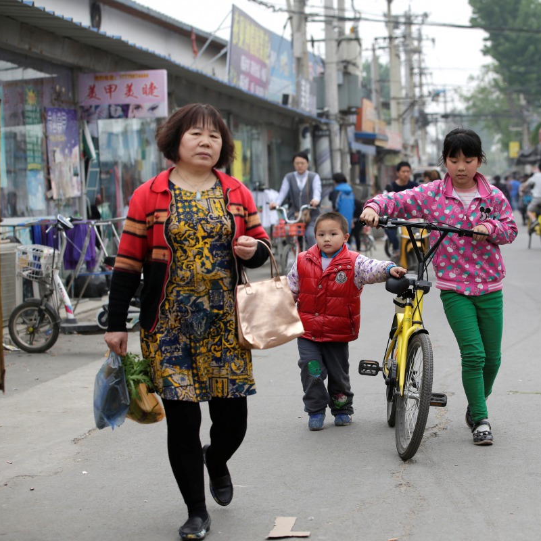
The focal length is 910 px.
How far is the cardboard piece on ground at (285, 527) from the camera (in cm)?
390.2
